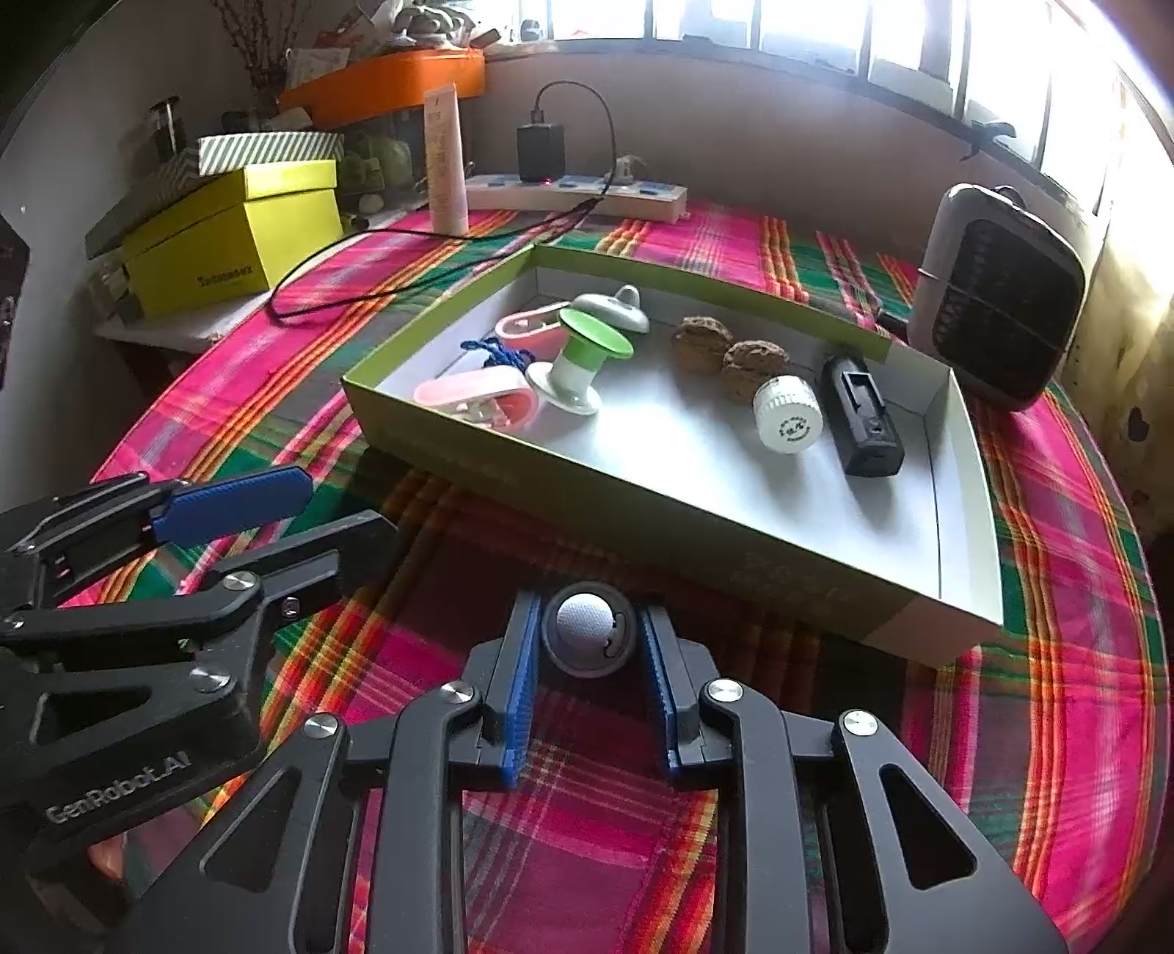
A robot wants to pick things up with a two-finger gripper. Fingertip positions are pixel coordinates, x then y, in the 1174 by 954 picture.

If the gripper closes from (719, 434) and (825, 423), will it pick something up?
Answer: Yes

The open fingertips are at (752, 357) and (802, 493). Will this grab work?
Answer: Yes

